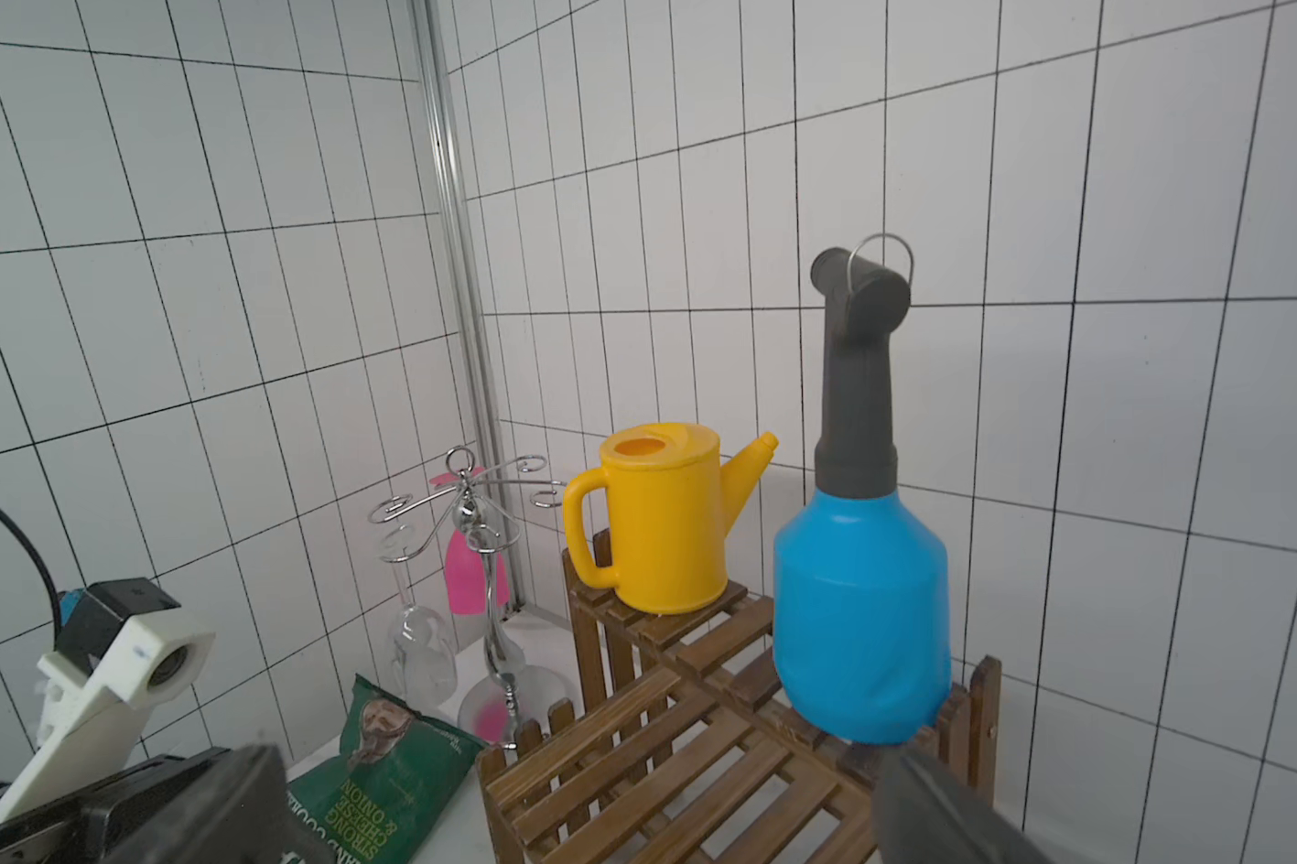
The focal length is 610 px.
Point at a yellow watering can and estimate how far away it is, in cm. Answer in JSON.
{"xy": [676, 497], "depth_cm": 45.7}
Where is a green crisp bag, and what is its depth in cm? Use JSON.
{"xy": [372, 798], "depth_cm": 64.1}
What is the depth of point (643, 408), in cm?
79.3
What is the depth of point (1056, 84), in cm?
43.6
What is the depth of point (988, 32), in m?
0.455
